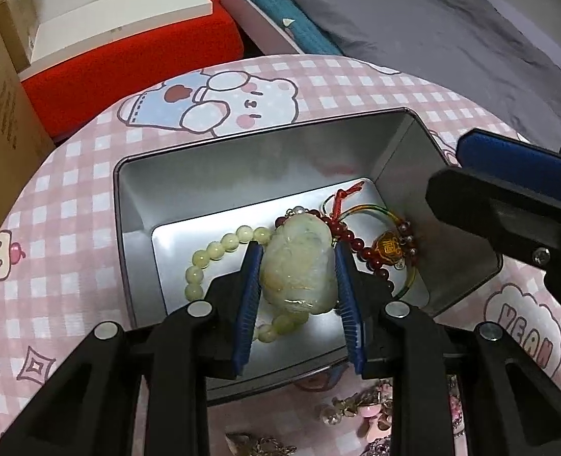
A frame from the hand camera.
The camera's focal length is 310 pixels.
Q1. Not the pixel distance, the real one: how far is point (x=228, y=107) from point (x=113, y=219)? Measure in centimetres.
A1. 10.9 centimetres.

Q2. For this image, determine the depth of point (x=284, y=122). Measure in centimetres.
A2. 21.1 centimetres.

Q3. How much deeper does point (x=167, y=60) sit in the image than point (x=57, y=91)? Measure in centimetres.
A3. 15.0 centimetres.

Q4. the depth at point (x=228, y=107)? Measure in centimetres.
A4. 20.8 centimetres.

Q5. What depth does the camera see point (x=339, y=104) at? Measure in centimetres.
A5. 22.5 centimetres.

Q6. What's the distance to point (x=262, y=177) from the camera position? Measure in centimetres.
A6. 15.5 centimetres.

